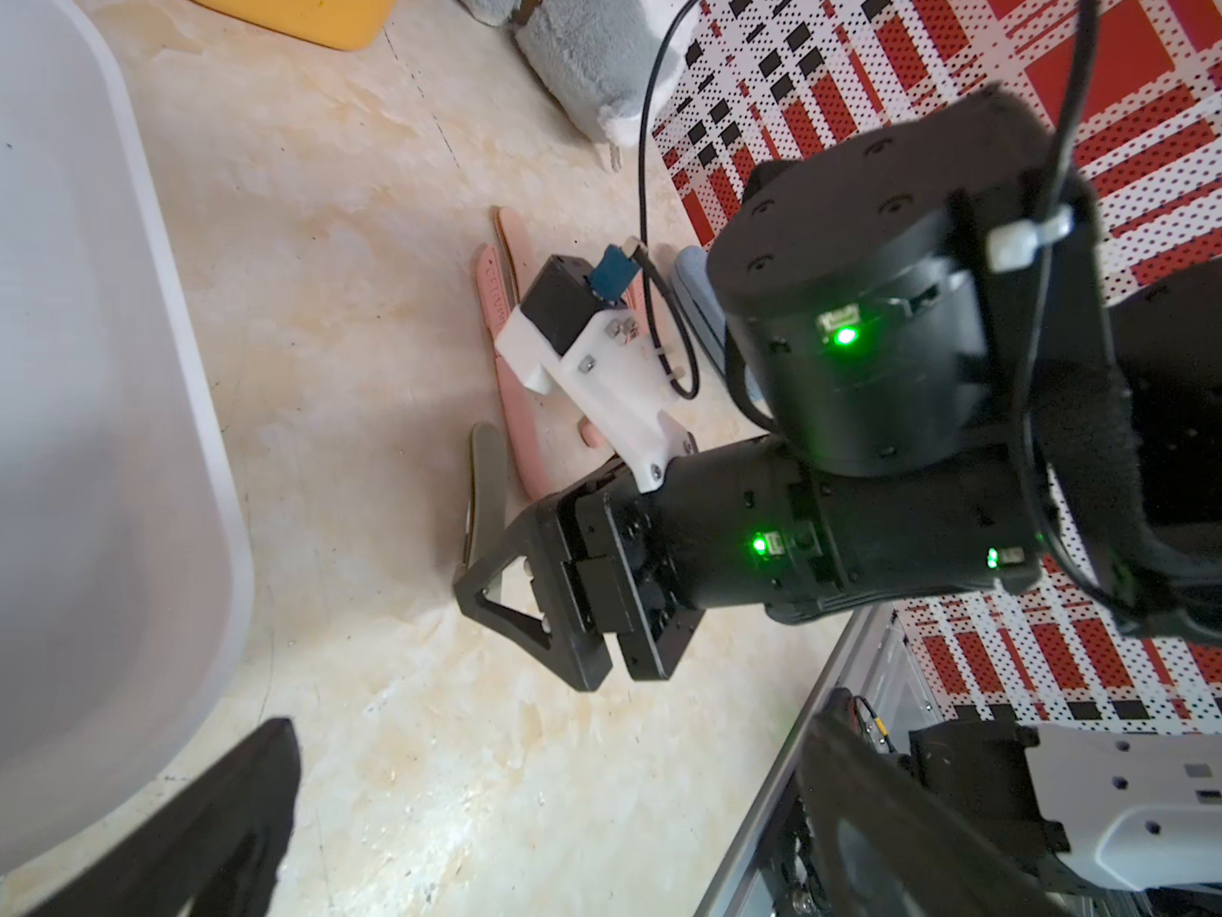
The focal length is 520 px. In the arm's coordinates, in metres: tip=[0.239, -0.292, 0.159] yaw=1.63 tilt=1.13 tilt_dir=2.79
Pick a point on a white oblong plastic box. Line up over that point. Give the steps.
White oblong plastic box: at (28, 555)
Spot straight below the gripper: (292, 751)
Gap right in the image ≈ -0.093 m
Gap up in the image ≈ 0.051 m
Image right, in the arm's axes = (cos(yaw), sin(yaw)) = (cos(1.63), sin(1.63)) = (-0.059, 0.998)
Image up, in the arm's axes = (-sin(yaw), cos(yaw)) = (-0.998, -0.059)
Move = gap right × image right + gap up × image up = -0.093 × (-0.059, 0.998) + 0.051 × (-0.998, -0.059) = (-0.045, -0.096) m
New position = tip + move = (0.239, -0.292) + (-0.045, -0.096) = (0.194, -0.388) m
Length of the move = √((-0.045)² + (-0.096)²) = 0.106 m
Already lined up (within 0.02 m)? 0.106 ≥ 0.02, so no
